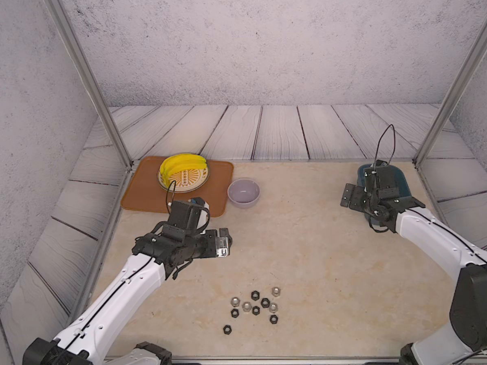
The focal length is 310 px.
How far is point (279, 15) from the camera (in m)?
0.861
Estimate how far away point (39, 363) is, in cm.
39.3
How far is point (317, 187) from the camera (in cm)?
114.2
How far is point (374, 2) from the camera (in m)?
0.838
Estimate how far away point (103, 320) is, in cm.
44.4
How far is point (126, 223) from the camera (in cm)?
106.2
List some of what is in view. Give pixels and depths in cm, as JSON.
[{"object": "yellow banana bunch", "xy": [170, 164], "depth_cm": 115.1}, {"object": "lilac plastic bowl", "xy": [242, 193], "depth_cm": 109.0}]
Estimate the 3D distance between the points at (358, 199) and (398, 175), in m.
0.382
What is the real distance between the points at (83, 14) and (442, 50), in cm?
104.7
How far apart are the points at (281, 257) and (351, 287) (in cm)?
22.5
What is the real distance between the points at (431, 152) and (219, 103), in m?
0.829
